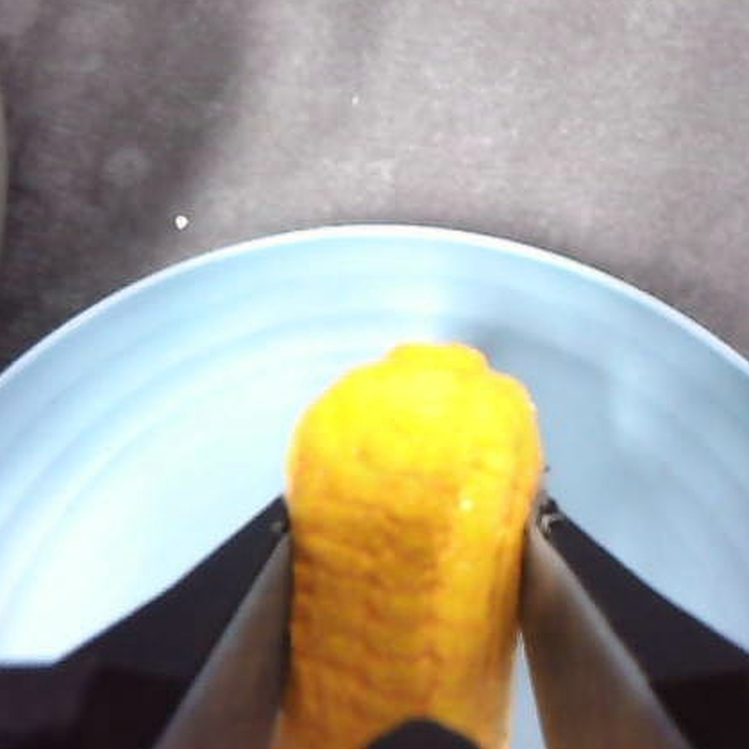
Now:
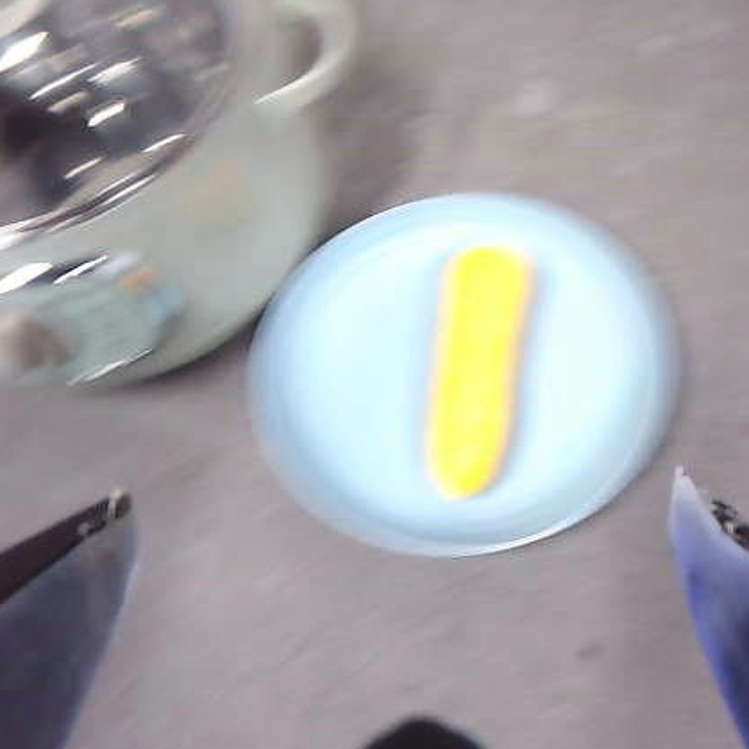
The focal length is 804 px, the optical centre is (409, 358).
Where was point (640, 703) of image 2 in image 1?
out of view
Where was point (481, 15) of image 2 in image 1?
out of view
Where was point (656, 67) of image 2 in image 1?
out of view
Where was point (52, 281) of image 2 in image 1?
out of view
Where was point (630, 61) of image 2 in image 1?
out of view
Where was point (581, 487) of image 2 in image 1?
out of view
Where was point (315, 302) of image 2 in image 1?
out of view
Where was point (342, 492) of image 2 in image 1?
out of view
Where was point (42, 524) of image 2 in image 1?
out of view
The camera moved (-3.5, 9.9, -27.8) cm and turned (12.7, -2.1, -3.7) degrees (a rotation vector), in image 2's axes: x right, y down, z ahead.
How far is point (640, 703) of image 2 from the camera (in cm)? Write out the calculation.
In image 1: out of view, so can't triangulate
Depth by eye ≈ 32.9 cm
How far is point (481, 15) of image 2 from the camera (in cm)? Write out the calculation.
In image 1: out of view, so can't triangulate
Depth by eye ≈ 55.1 cm
